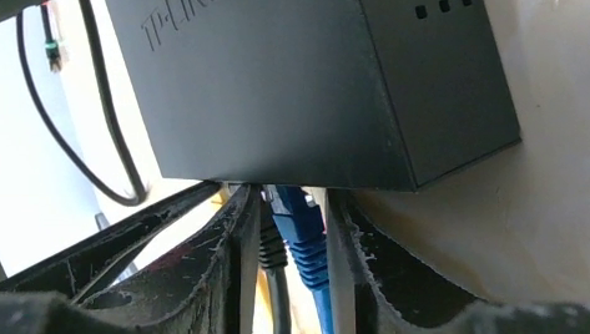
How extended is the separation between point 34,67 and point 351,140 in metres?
0.65

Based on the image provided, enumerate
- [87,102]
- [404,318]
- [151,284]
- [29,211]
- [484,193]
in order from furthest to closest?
[29,211] > [87,102] > [484,193] > [151,284] > [404,318]

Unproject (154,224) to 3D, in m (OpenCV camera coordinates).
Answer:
(-0.040, 0.016, 0.157)

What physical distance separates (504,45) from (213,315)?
0.06 metres

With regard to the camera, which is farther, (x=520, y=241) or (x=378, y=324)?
(x=520, y=241)

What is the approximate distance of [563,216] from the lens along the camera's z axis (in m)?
0.09

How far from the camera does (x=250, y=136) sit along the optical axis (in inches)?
5.04

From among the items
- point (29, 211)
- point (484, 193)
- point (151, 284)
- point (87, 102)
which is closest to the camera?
point (151, 284)

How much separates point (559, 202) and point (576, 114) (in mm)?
17

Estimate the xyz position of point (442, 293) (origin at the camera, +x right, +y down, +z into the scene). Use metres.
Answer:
(0.021, 0.018, 0.078)

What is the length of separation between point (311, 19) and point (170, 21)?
0.246 ft

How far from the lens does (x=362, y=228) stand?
4.24 inches

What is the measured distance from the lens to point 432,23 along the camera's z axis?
82 mm

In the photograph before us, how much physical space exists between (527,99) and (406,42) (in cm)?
2.4

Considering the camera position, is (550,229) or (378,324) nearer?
(378,324)

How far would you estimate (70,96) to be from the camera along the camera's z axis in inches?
25.09

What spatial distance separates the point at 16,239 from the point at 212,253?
0.75m

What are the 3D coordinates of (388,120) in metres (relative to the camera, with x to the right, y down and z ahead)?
(0.014, -0.007, 0.080)

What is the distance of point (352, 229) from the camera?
108mm

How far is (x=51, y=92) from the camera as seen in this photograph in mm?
679

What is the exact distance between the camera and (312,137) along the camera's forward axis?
102 millimetres

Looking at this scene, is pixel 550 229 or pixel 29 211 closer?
pixel 550 229

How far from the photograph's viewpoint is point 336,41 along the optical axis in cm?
8.5
